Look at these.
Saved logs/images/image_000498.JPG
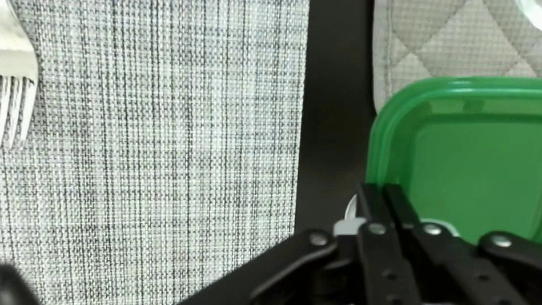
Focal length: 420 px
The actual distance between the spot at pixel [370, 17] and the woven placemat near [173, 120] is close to 12.9 centimeters.
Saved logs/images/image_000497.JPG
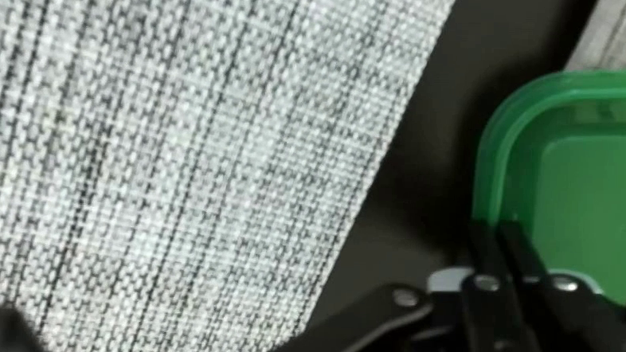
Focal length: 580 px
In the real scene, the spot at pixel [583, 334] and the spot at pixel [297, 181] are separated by 7.8 centimeters, point to point.
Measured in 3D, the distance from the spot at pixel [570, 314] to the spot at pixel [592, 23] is 8.1 centimeters.
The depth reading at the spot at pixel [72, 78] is 12.9 centimeters.
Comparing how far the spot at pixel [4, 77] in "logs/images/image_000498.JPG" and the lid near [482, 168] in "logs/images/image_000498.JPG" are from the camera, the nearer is the lid near [482, 168] in "logs/images/image_000498.JPG".
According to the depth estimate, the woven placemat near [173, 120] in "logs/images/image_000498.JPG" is 24.3 centimeters from the camera.
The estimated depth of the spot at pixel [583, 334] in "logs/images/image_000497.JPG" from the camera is 9.6 centimeters.
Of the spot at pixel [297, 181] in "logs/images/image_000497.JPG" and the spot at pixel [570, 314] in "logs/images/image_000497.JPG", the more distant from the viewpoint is the spot at pixel [297, 181] in "logs/images/image_000497.JPG".
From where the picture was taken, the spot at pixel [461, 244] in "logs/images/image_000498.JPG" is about 11.6 centimeters away.
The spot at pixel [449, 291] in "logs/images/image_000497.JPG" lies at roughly 13.0 centimeters from the camera.
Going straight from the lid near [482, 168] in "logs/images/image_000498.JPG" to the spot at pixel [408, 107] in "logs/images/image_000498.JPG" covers 4.1 centimeters.
